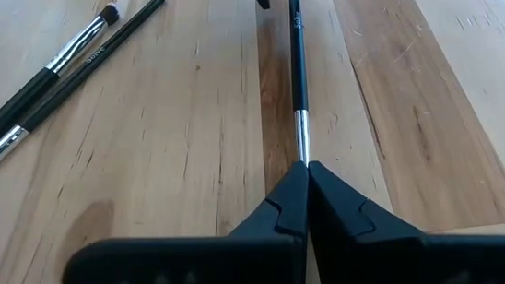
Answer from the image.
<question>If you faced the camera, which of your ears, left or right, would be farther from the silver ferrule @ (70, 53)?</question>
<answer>left</answer>
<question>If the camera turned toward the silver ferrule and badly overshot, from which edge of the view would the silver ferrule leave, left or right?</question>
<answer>right</answer>
